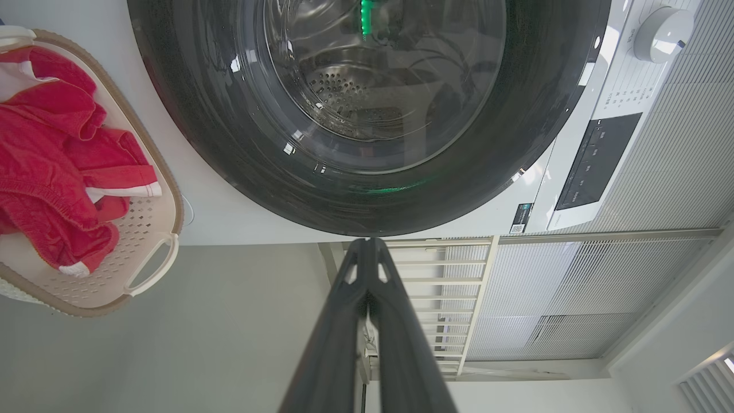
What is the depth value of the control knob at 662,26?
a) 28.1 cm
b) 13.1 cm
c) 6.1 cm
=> a) 28.1 cm
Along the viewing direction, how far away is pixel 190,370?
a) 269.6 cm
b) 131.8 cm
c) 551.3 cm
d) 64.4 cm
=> d) 64.4 cm
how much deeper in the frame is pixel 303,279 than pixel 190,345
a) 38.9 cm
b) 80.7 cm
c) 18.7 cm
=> b) 80.7 cm
